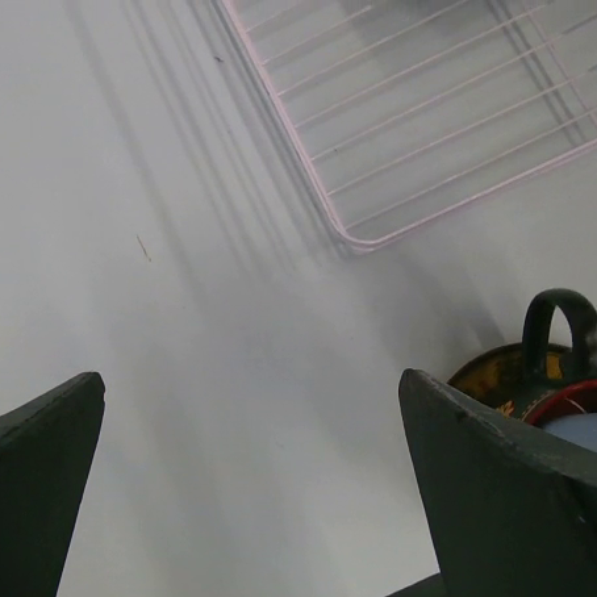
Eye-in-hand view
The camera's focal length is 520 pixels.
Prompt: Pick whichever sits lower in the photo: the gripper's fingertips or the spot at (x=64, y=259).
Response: the gripper's fingertips

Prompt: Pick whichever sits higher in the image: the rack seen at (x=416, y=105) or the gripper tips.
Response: the rack seen at (x=416, y=105)

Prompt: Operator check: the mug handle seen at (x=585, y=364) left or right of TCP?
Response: right

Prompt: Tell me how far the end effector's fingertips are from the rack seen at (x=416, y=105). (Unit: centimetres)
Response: about 33 centimetres

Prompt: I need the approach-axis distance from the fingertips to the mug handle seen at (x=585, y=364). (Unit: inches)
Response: about 3 inches

